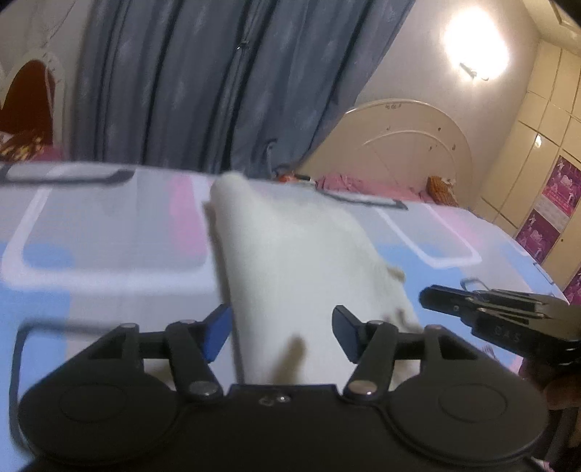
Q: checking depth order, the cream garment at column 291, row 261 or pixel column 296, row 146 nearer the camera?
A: The cream garment at column 291, row 261 is closest.
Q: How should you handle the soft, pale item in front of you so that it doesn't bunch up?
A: Pinch its edges and lift slowly
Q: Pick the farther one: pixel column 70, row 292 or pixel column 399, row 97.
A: Probably pixel column 399, row 97.
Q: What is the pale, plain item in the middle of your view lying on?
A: A patterned, multicolored sheet
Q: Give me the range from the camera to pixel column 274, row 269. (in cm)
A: 23.4 cm from the camera.
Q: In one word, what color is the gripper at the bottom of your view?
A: Black
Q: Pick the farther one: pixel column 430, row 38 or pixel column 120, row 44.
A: Pixel column 430, row 38 is further away.
